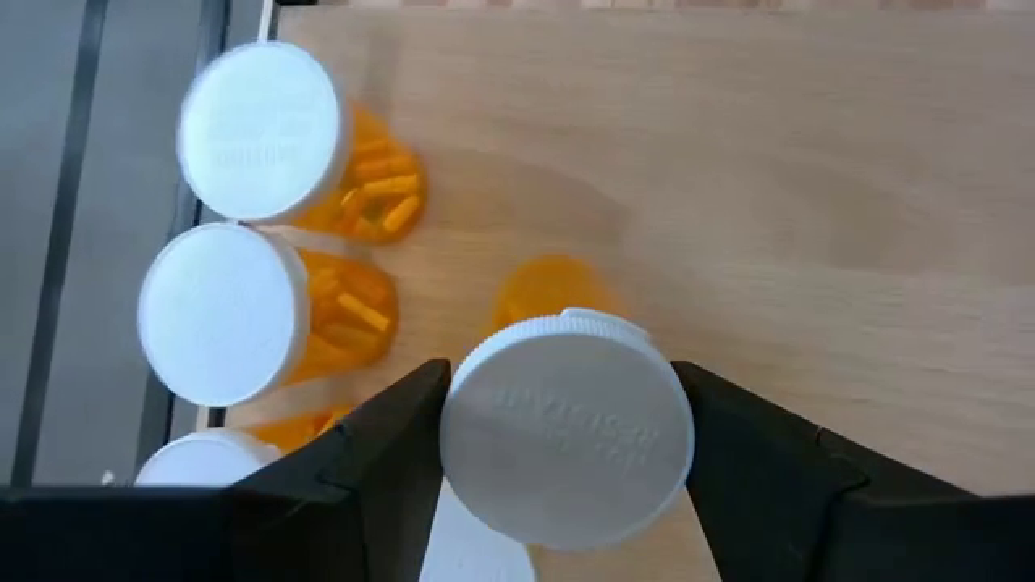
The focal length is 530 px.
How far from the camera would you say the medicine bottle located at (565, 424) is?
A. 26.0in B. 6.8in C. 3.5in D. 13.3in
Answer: C
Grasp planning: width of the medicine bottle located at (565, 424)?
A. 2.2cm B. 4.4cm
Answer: B
